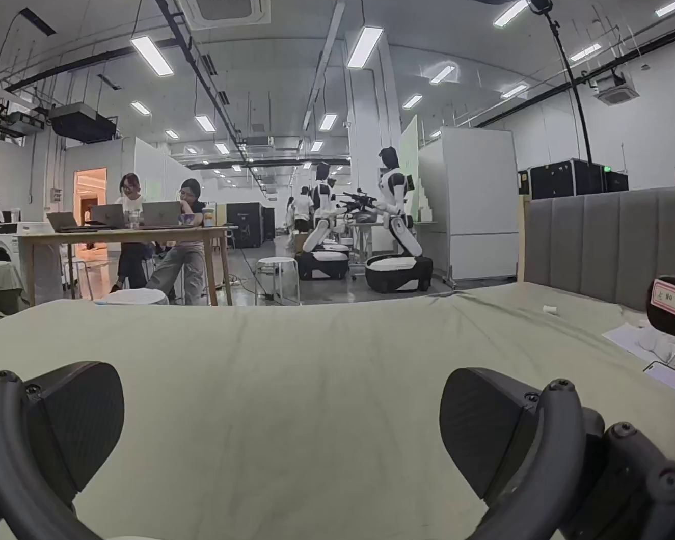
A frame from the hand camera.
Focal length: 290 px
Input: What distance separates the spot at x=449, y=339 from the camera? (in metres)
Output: 0.66m
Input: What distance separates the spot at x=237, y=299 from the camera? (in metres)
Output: 2.85m
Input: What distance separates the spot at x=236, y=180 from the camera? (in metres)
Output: 8.28m
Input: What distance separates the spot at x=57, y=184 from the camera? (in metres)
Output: 4.62m
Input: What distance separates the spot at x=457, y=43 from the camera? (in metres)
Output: 5.30m
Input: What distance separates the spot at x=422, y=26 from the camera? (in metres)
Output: 4.72m
